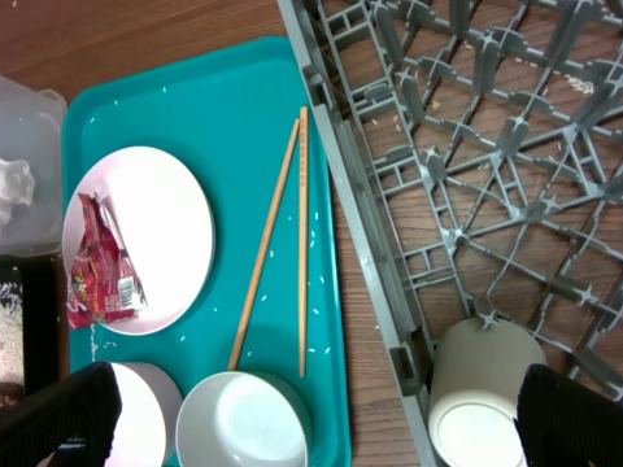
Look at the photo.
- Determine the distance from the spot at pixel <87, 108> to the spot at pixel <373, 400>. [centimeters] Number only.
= 42.6
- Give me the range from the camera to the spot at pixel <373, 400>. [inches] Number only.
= 13.9
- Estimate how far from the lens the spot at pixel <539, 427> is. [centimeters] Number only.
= 8.7
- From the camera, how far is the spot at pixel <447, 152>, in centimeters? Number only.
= 33.0
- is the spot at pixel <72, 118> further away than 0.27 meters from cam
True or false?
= true
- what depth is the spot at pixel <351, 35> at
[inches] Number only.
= 14.3
